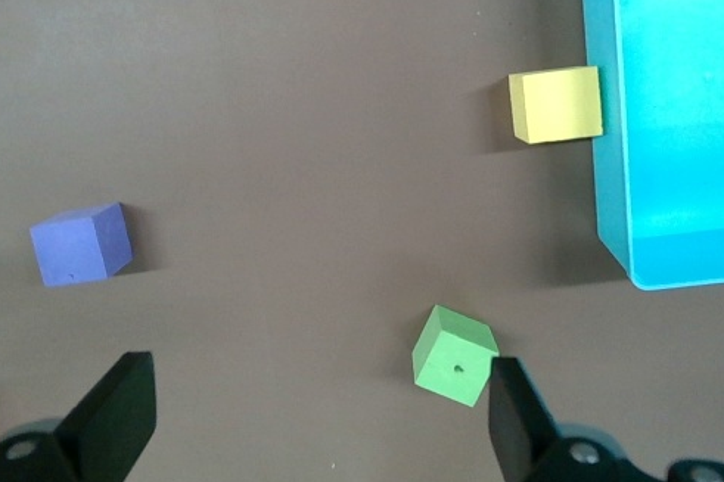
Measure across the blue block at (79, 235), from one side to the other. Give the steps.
Actual size ≈ 6.7 cm
Opposite edges: (74, 211), (89, 280)
Apparent size = √((89 − 74)² + (280 − 211)²) = 71 px
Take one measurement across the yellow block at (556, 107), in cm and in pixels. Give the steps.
Actual size ≈ 5.9 cm
Opposite edges: (552, 71), (560, 140)
Apparent size = √((560 − 552)² + (140 − 71)²) = 69 px
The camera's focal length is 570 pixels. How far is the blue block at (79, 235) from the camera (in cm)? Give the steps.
Distance = focal length × actual size / apparent size = 570 × 6.7 / 71 = 53.8 cm
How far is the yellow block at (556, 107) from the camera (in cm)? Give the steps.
Distance = focal length × actual size / apparent size = 570 × 5.9 / 69 = 48.7 cm
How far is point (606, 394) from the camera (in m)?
0.590
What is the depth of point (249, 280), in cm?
58.5
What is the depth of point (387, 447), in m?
0.610
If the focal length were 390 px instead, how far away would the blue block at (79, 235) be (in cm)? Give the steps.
Distance = focal length × actual size / apparent size = 390 × 6.7 / 71 = 36.8 cm
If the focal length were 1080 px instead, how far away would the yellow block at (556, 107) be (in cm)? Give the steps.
Distance = focal length × actual size / apparent size = 1080 × 5.9 / 69 = 92.3 cm
